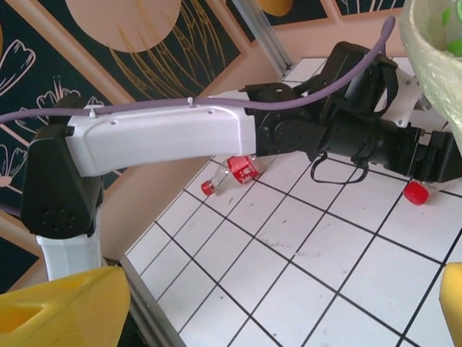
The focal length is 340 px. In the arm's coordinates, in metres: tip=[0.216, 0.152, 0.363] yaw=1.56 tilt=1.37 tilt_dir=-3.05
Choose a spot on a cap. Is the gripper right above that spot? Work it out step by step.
Cap: at (415, 191)
Where the gripper would land: below the picture
Error right in the picture ≈ 0.048 m
Error up in the picture ≈ 0.273 m
Picture right, in the arm's axes = (cos(yaw), sin(yaw)) = (cos(1.56), sin(1.56)) = (0.011, 1.000)
Picture up, in the arm's axes = (-sin(yaw), cos(yaw)) = (-1.000, 0.011)
Move = error right × picture right + error up × picture up = 0.048 × (0.011, 1.000) + 0.273 × (-1.000, 0.011) = (-0.272, 0.051) m
Goal = tip + move = (0.216, 0.152) + (-0.272, 0.051) = (-0.056, 0.203) m
Distance to move = √((-0.272)² + 0.051²) = 0.277 m
Lined up (within 0.02 m)? 0.277 ≥ 0.02, so no
